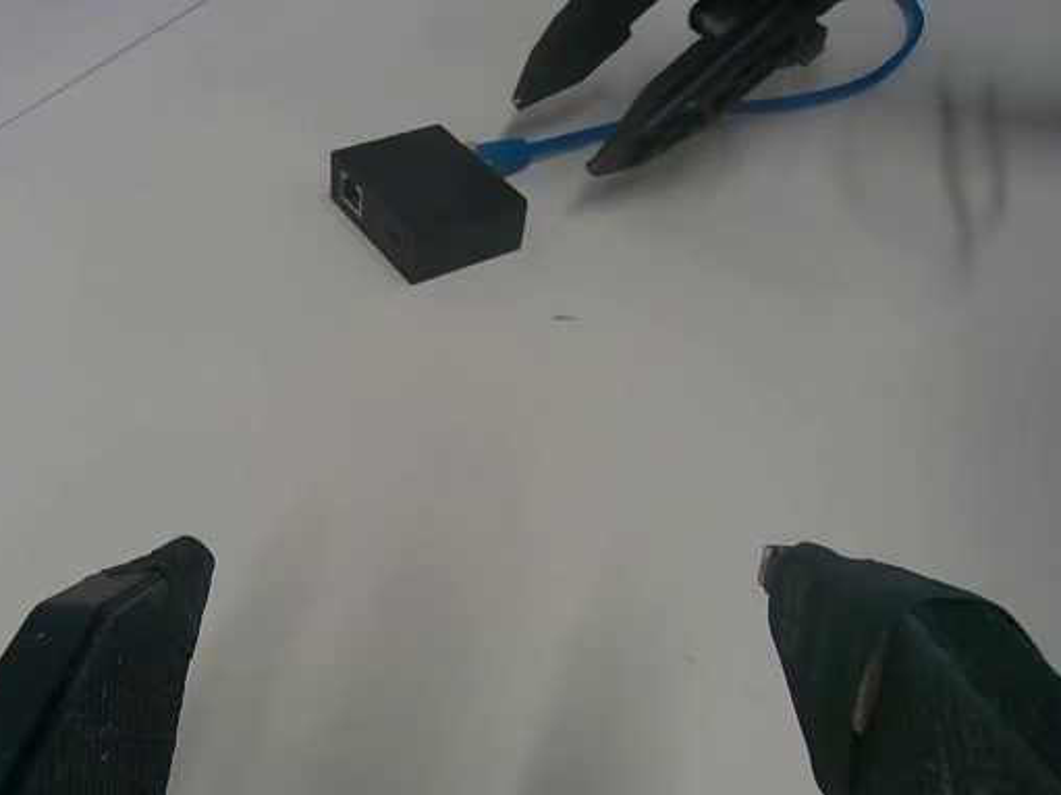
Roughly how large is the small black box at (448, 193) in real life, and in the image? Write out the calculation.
Physical size: about 4.9 cm
Edges: (356, 222), (501, 178)
Apparent size = sqrt((501 - 356)^2 + (222 - 178)^2) = 152 px
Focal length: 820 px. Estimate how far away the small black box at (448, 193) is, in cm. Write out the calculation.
Distance from the camera = focal length * physical size / apparent size = 820 * 4.9 / 152 = 26.4 cm
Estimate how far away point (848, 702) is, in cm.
8.2
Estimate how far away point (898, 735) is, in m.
0.074
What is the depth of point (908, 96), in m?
0.332
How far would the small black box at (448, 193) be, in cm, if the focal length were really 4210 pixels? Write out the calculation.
Distance from the camera = focal length * physical size / apparent size = 4210 * 4.9 / 152 = 135.7 cm
